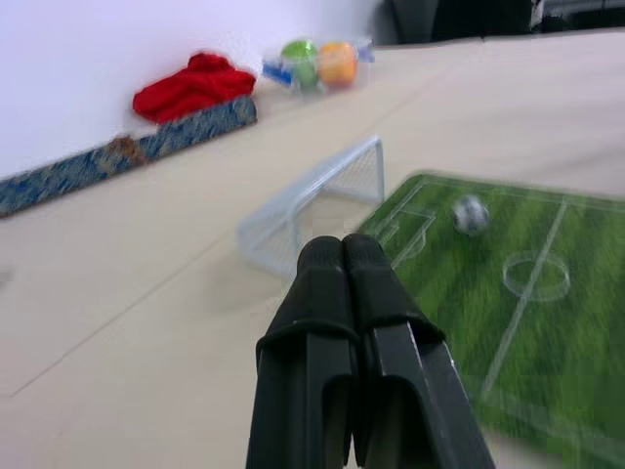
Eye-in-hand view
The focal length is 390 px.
Compute the depth of the surface at x=150, y=111 in camera coordinates. Round it. The distance from the camera to the surface at x=150, y=111 is 62 cm.
Which one's further back, the surface at x=2, y=276 or the surface at x=139, y=89? As for the surface at x=2, y=276 and the surface at x=139, y=89, the farther away is the surface at x=139, y=89.
Please tell me whether the surface at x=602, y=211 or the surface at x=485, y=168 is farther from the camera. Comparing how far the surface at x=602, y=211 and the surface at x=485, y=168 are from the camera, the farther is the surface at x=485, y=168.
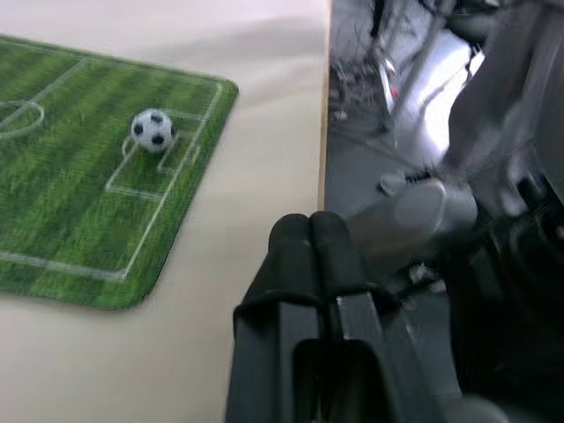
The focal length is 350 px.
Compute the depth of the surface at x=287, y=161 in camera coordinates. Round it. The distance from the camera to the surface at x=287, y=161 is 21 cm.
Which one's further back, the surface at x=256, y=79 or the surface at x=64, y=220? As for the surface at x=256, y=79 and the surface at x=64, y=220, the farther away is the surface at x=256, y=79.
Please tell me whether the surface at x=141, y=277 or the surface at x=109, y=77 is farther from the camera. Comparing how far the surface at x=141, y=277 and the surface at x=109, y=77 are from the camera, the farther is the surface at x=109, y=77.
